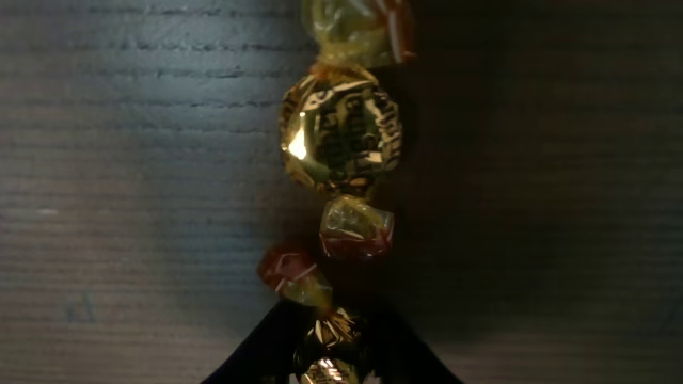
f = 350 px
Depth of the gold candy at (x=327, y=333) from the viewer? Close to 76 mm.
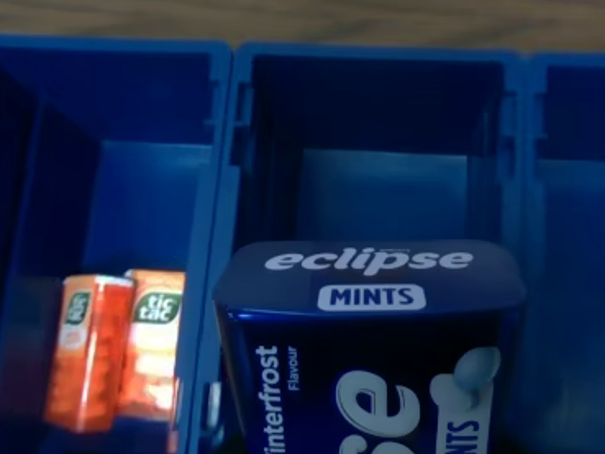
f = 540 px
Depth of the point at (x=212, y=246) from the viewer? Close to 174 mm.
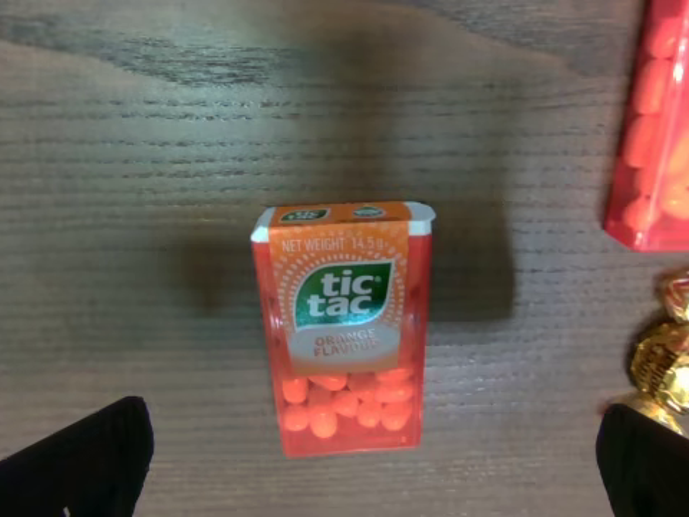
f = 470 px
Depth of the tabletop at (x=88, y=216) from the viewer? Close to 108 mm.
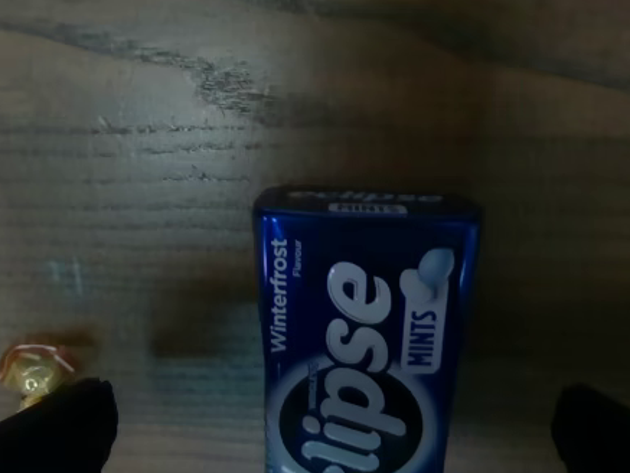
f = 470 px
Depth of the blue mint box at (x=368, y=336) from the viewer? Close to 79 mm.
